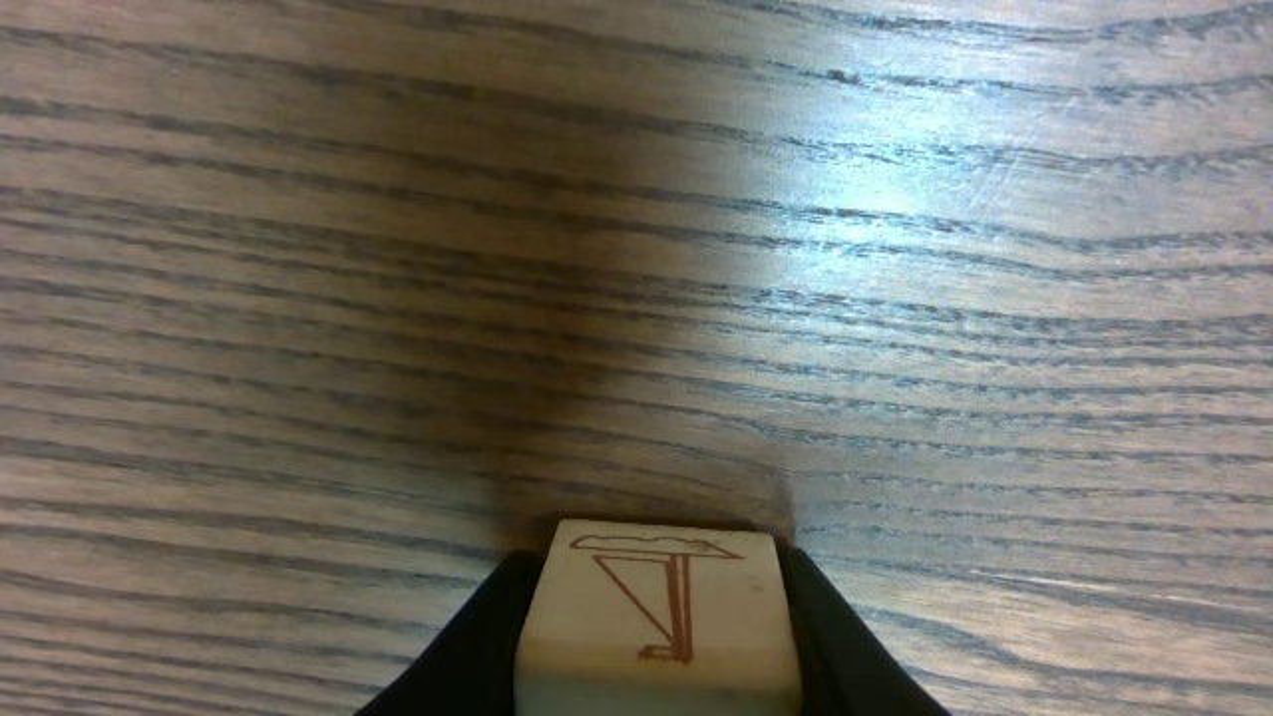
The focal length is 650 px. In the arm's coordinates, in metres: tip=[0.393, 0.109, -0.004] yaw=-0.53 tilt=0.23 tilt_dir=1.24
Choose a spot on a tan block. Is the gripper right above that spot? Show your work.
Tan block: at (657, 635)
Where the gripper would land: (632, 588)
Gap right in the picture ≈ 0.004 m
Gap up in the picture ≈ 0.007 m, ignoring height (the point only appears below the landing spot because of the viewpoint)
Picture right, in the arm's axes = (cos(yaw), sin(yaw)) = (cos(-0.53), sin(-0.53)) = (0.863, -0.506)
Picture up, in the arm's axes = (-sin(yaw), cos(yaw)) = (0.506, 0.863)
Move = gap right × picture right + gap up × picture up = 0.004 × (0.863, -0.506) + 0.007 × (0.506, 0.863) = (0.007, 0.004) m
New position = tip + move = (0.393, 0.109) + (0.007, 0.004) = (0.400, 0.113) m
Distance to move = √(0.007² + 0.004²) = 0.008 m
Lined up (within 0.02 m)? 0.008 < 0.02, so yes
